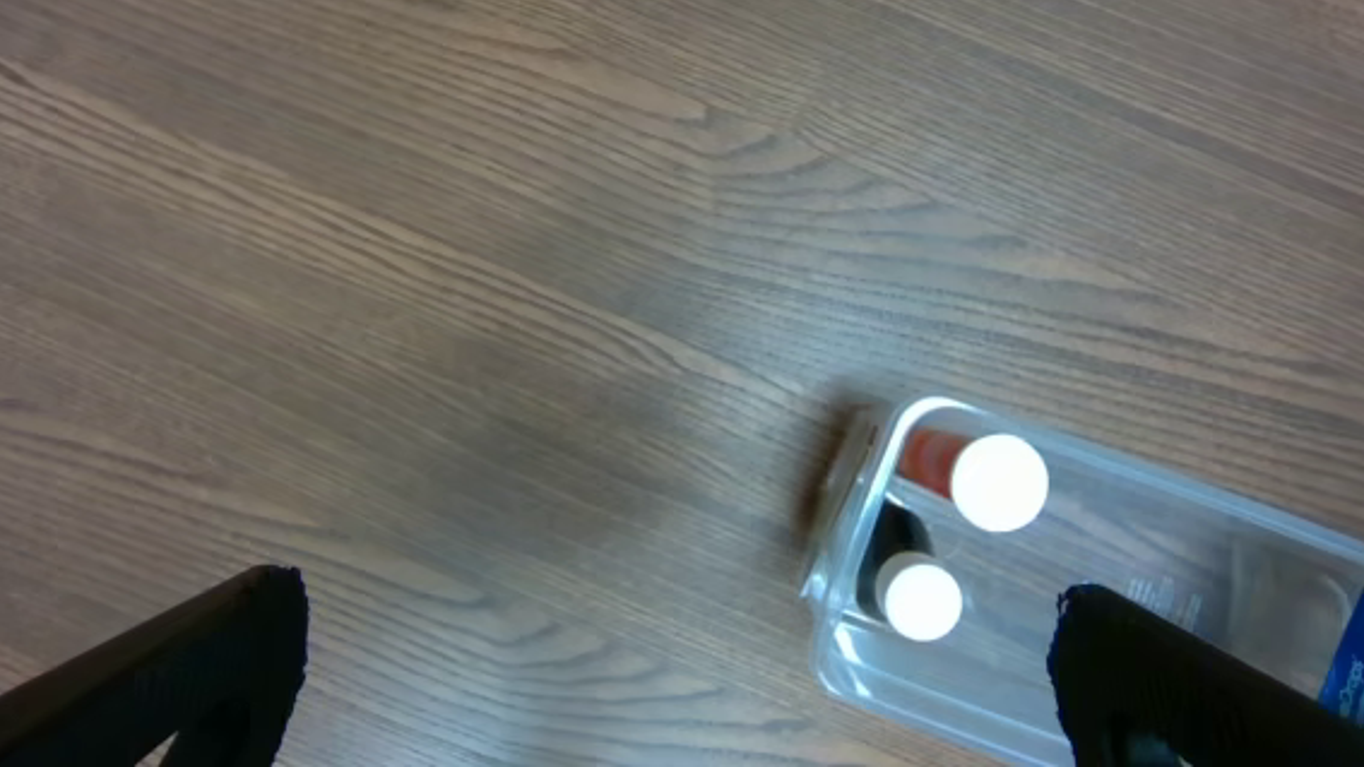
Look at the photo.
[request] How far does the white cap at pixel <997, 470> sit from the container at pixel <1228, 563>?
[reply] The distance is about 246 millimetres.
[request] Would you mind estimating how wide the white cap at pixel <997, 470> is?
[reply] Maybe 34 millimetres.
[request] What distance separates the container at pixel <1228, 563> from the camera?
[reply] Roughly 420 millimetres from the viewpoint.
